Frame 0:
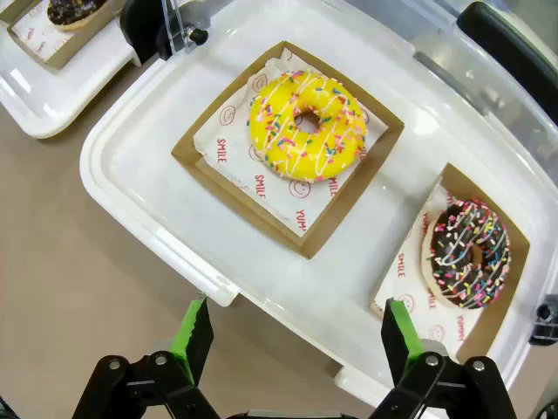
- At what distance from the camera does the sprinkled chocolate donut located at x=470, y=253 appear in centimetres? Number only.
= 22.7
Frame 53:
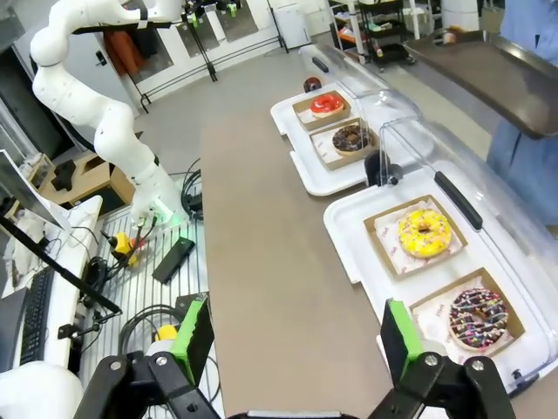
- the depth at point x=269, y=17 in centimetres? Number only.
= 352.4
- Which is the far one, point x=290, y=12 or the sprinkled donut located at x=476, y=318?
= point x=290, y=12
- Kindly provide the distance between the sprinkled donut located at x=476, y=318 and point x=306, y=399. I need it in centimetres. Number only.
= 27.4
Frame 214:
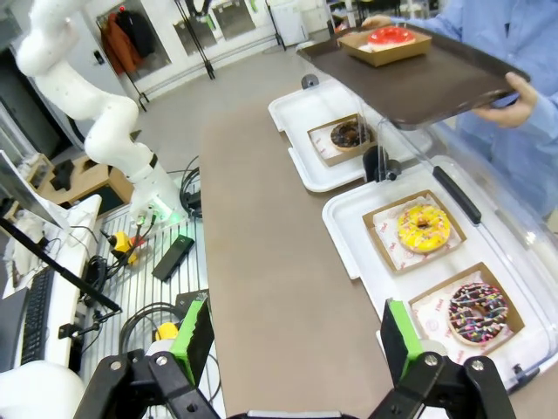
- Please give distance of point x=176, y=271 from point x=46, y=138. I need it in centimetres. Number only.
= 498.9
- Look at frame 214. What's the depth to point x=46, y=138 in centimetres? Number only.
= 404.2
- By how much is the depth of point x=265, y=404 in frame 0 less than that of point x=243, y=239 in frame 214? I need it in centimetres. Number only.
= 42.5
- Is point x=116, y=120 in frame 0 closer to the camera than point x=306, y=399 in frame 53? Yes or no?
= Yes
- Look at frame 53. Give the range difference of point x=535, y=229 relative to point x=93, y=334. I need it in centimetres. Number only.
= -34.3
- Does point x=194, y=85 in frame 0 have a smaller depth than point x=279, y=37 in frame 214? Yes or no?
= Yes
